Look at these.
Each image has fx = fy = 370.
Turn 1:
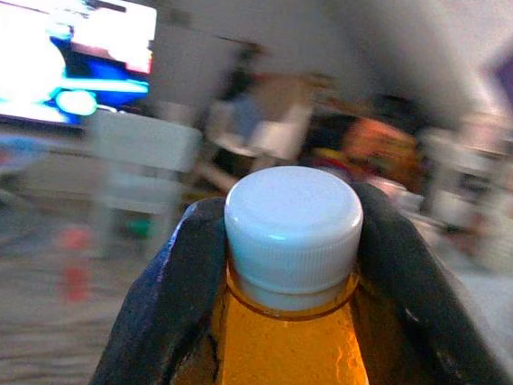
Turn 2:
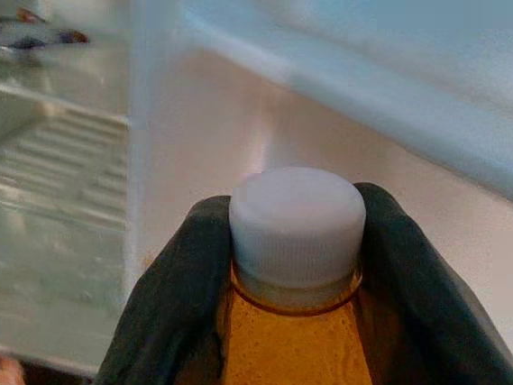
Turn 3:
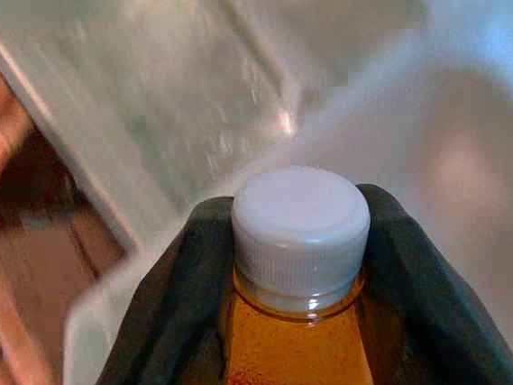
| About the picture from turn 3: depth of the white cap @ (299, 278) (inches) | 3 |
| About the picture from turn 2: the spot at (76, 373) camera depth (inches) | 22 |
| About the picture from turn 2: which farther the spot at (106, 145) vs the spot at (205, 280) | spot at (106, 145) |
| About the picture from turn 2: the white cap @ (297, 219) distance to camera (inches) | 3 |
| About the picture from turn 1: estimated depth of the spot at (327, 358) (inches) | 3 |
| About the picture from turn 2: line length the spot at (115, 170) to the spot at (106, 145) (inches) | 3 |
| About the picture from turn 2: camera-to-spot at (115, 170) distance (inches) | 22 |
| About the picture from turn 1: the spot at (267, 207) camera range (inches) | 3 |
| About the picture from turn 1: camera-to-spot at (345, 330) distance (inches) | 3 |
